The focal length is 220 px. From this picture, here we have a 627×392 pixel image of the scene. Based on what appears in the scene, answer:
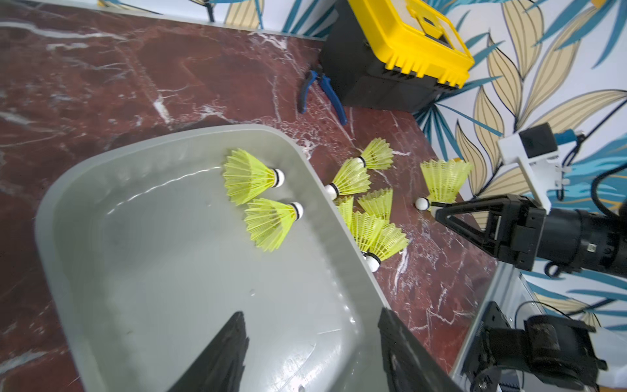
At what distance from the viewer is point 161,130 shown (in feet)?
0.938

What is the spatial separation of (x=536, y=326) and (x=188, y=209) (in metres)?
0.573

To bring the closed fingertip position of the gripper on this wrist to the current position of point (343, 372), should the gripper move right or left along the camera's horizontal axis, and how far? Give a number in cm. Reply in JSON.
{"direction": "right", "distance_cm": 4.0}

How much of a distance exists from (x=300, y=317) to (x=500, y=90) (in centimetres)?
69.3

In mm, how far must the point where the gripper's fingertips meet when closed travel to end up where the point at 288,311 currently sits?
207

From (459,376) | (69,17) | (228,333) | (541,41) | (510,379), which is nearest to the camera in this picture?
(228,333)

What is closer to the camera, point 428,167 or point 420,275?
point 428,167

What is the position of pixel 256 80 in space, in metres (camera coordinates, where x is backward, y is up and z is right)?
(-0.404, 0.198, -0.104)

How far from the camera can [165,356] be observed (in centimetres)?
20.9

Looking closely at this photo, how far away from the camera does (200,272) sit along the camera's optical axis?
0.248 metres

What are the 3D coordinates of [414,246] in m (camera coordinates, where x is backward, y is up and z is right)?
(-0.454, -0.099, 0.210)

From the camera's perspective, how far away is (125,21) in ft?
1.041

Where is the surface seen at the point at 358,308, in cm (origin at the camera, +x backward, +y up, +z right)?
(-31.5, -15.2, 6.5)

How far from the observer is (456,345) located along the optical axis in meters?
0.410

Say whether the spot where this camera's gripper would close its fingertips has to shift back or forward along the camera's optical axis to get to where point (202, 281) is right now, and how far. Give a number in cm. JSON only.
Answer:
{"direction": "forward", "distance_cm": 15.1}

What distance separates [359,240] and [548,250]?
214mm

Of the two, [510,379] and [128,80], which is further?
[510,379]

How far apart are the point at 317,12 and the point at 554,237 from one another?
60.6cm

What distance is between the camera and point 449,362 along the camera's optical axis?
1.267 ft

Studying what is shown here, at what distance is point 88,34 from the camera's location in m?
0.285

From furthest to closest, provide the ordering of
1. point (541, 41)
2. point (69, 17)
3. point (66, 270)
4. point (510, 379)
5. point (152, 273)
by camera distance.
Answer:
1. point (541, 41)
2. point (510, 379)
3. point (69, 17)
4. point (152, 273)
5. point (66, 270)

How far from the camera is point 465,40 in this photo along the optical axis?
581 millimetres

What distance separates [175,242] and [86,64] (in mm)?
239

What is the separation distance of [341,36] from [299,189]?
32.7 cm

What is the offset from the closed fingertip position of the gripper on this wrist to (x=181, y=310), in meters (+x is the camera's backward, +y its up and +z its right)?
(-0.132, -0.061, -0.137)

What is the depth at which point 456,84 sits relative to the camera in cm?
55.4

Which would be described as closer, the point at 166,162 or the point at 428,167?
the point at 166,162
